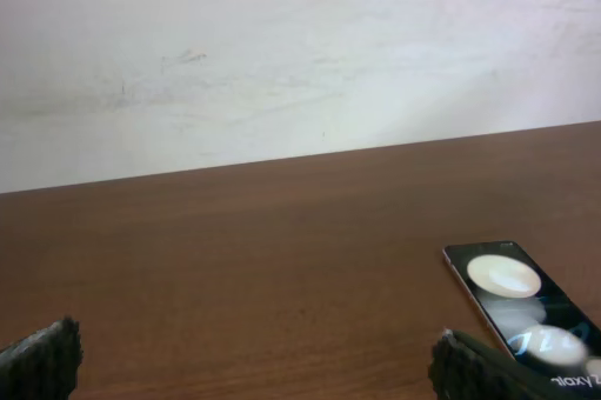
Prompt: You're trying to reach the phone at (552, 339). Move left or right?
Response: The side of the gripper that the phone at (552, 339) is on is the right.

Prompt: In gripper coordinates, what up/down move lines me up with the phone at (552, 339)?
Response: In the tool frame, the vertical correction needed to align with the phone at (552, 339) is 5.2 in down.

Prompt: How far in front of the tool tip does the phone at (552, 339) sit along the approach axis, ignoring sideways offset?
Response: The remaining forward travel before the fingers are even with the phone at (552, 339) is 5.4 in.

